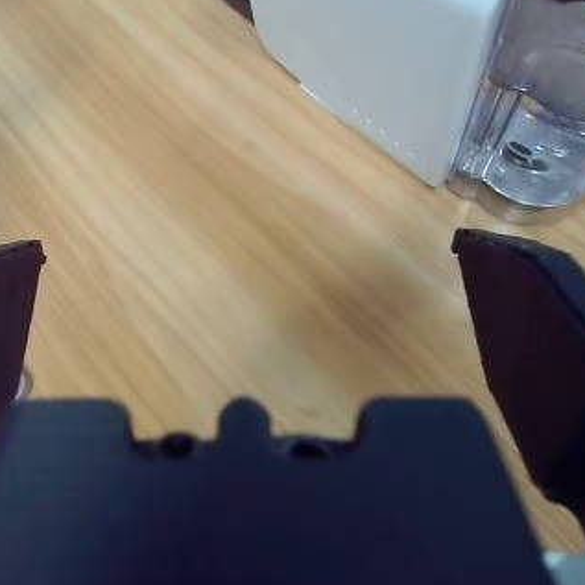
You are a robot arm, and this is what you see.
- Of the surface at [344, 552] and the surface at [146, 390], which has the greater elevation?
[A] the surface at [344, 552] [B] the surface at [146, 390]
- [A] the surface at [344, 552]
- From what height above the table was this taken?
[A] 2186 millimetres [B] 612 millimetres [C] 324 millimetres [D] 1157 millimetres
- [C] 324 millimetres
